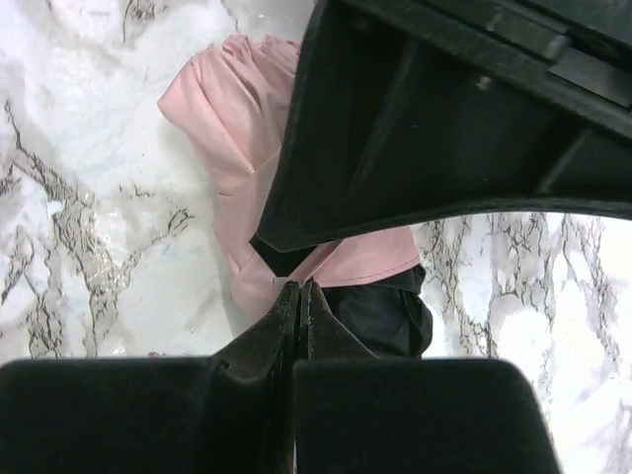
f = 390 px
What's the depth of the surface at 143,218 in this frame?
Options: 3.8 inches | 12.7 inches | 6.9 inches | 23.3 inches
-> 6.9 inches
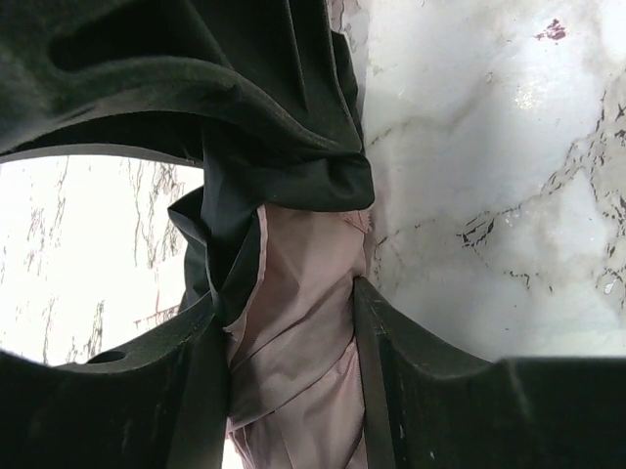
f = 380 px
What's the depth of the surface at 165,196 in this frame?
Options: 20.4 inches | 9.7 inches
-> 9.7 inches
